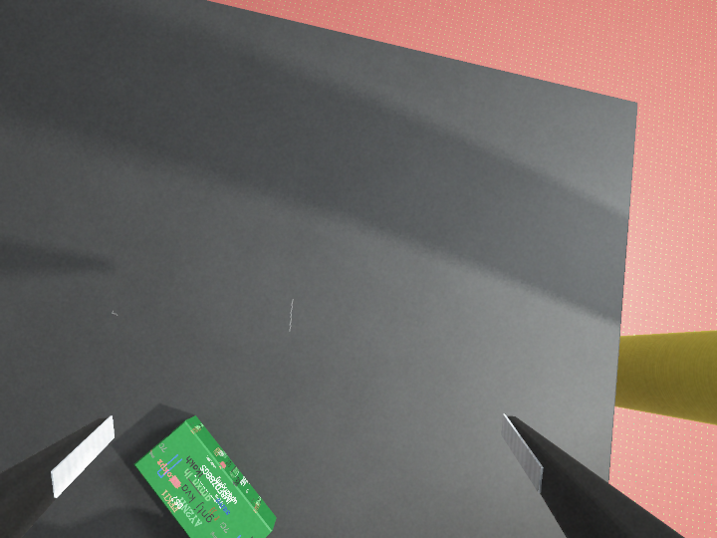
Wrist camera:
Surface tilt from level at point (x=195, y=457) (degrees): 0
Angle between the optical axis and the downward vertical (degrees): 12
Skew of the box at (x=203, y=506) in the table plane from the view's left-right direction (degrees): 49
